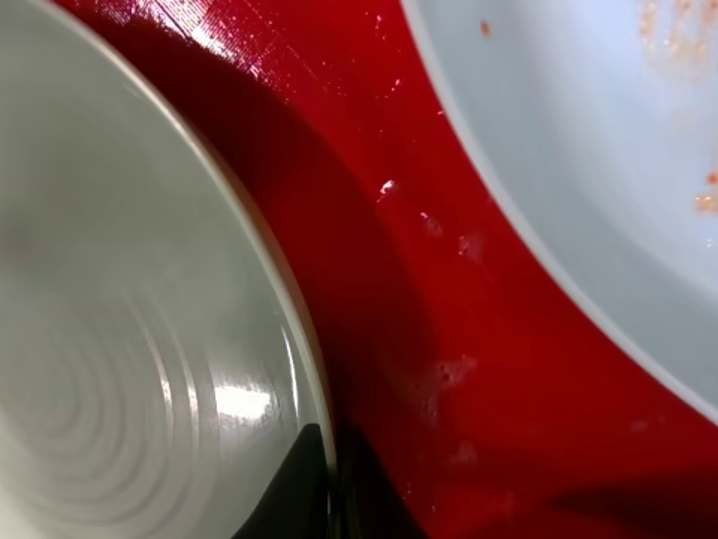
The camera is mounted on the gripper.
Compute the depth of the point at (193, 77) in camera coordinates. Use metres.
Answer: roughly 0.092 m
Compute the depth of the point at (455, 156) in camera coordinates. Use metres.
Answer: roughly 0.081 m
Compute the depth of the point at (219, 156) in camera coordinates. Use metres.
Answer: roughly 0.094 m
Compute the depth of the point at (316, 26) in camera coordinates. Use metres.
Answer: roughly 0.082 m
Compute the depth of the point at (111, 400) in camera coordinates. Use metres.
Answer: roughly 0.113 m
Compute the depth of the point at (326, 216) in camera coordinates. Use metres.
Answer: roughly 0.090 m
